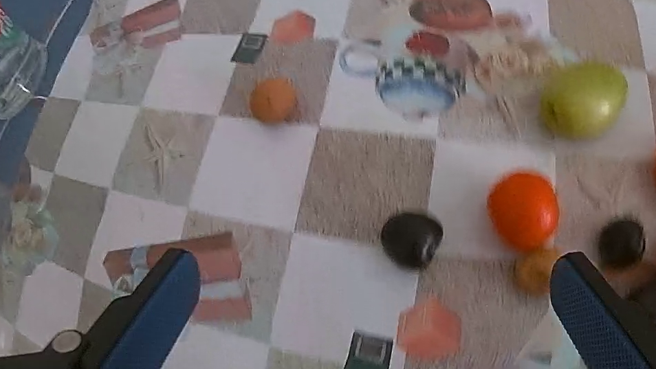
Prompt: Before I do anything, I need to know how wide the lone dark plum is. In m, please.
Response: about 0.028 m

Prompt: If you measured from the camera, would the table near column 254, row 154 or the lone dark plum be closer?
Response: the lone dark plum

